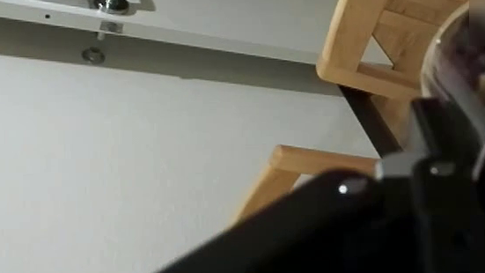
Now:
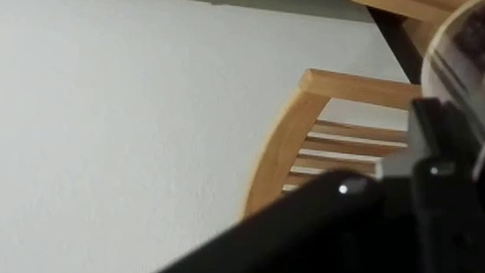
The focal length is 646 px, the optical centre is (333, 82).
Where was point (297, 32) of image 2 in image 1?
[266, 106]
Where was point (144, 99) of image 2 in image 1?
[111, 176]
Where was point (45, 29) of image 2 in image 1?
[12, 105]
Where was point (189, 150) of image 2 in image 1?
[156, 227]
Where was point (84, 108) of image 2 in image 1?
[49, 186]
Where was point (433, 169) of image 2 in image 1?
on the gripper
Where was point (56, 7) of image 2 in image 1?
[24, 82]
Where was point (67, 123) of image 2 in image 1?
[31, 201]
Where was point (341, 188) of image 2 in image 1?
on the gripper
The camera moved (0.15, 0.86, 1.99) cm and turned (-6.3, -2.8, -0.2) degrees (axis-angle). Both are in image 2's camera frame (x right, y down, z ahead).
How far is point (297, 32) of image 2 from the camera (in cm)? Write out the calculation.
Match in image 1: (266, 106)
Lens distortion: small
With the camera's turn undone = (266, 106) rotated by (6.3, 2.8, 0.2) degrees = (298, 35)
Disparity in y = 35 − 32 = 3 px, too small to triangulate
Estimated depth ≈ 203.3 cm
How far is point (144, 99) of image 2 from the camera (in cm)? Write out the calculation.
Match in image 1: (111, 176)
Lens distortion: small
With the camera's turn undone = (111, 176) rotated by (6.3, 2.8, 0.2) degrees = (148, 103)
Disparity in x = 148 − 144 = 4 px, too small to triangulate
Estimated depth ≈ 150.6 cm
